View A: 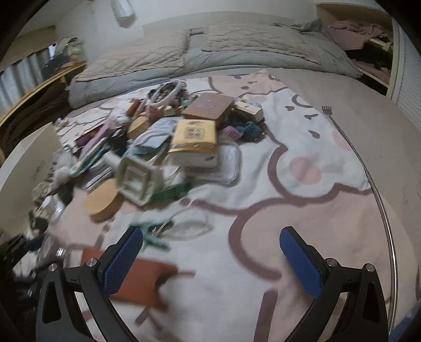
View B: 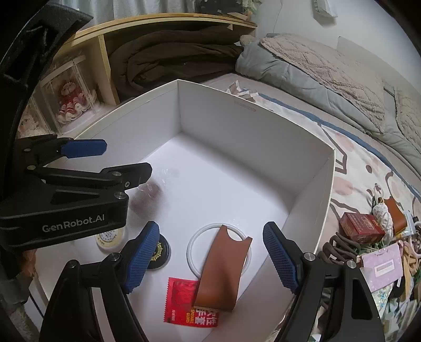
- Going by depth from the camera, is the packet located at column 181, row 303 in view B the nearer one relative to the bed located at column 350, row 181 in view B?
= yes
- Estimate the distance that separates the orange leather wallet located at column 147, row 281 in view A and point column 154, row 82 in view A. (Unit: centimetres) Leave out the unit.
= 85.4
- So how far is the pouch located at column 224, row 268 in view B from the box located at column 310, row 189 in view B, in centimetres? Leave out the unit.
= 14.6
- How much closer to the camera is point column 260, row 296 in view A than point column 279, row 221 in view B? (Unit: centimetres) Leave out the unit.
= 12.3
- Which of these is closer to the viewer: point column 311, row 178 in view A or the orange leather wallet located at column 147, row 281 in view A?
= orange leather wallet located at column 147, row 281 in view A
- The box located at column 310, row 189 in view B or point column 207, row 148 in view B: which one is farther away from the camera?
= point column 207, row 148 in view B
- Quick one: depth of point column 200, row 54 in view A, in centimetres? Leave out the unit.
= 65.5
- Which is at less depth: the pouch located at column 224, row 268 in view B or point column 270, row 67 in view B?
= pouch located at column 224, row 268 in view B
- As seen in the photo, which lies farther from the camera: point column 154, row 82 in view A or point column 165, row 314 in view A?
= point column 154, row 82 in view A
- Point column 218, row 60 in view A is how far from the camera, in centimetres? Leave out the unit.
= 65.9
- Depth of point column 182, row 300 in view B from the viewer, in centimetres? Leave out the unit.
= 15.0
